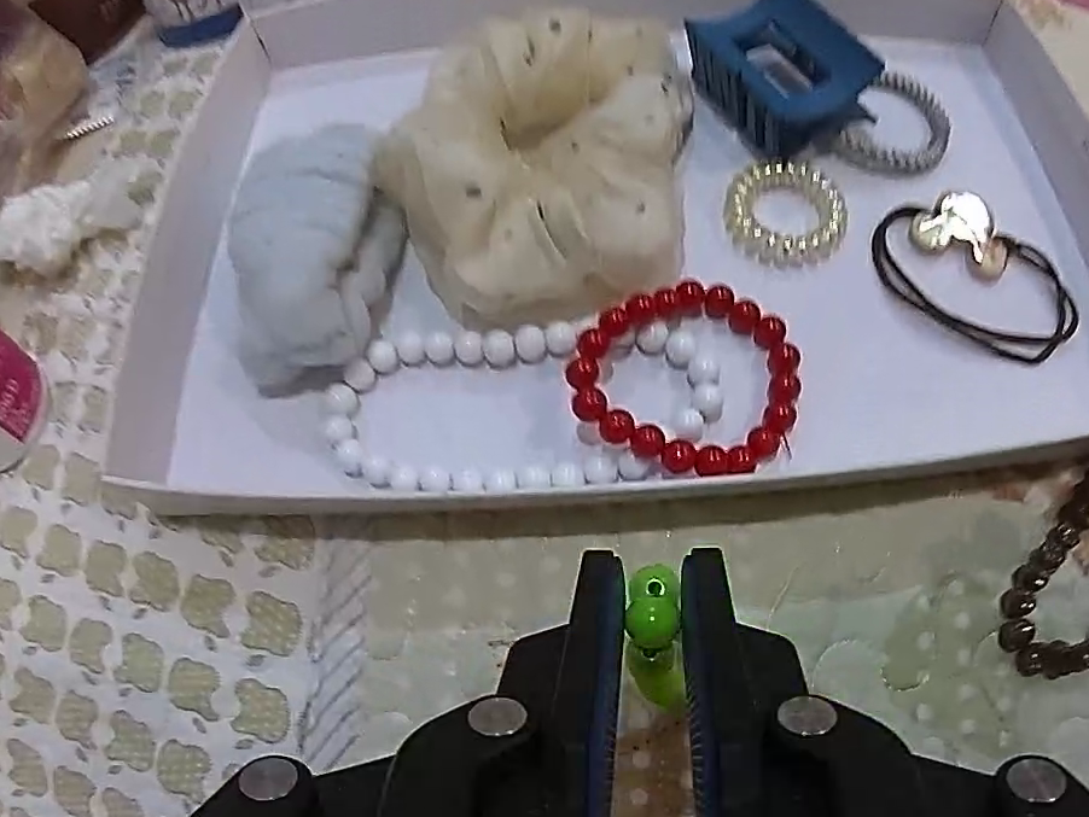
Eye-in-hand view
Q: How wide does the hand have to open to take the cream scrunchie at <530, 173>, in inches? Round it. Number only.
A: 4
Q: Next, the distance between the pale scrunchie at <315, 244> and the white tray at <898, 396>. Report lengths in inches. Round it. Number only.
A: 7
